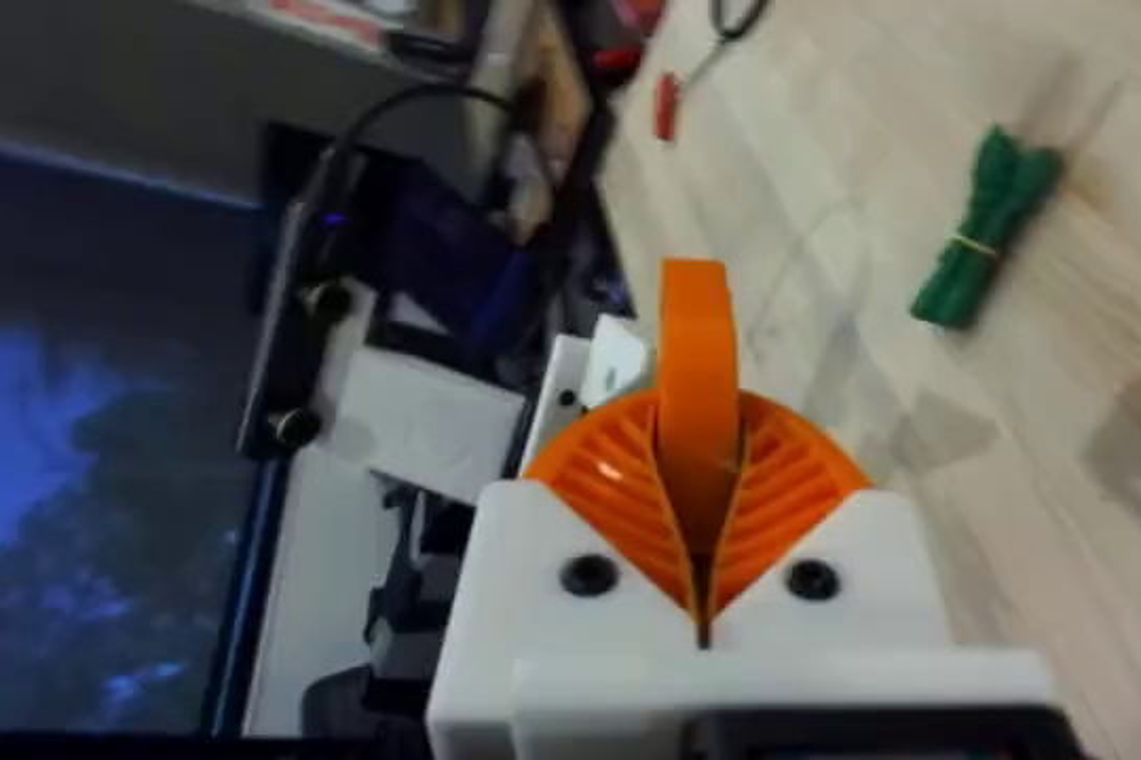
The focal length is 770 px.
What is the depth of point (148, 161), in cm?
280.9
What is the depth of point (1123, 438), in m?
0.31
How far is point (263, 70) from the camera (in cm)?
273.5
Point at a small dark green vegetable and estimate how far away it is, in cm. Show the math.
Pixel: (981, 224)
Opposite edges: (947, 327), (1024, 147)
Size in the image = sqrt((1024 - 947)^2 + (327 - 147)^2) = 196 px
Actual size ≈ 9.0 cm
Depth = focal length * actual size / size in the image = 770 * 9.0 / 196 = 35.4 cm
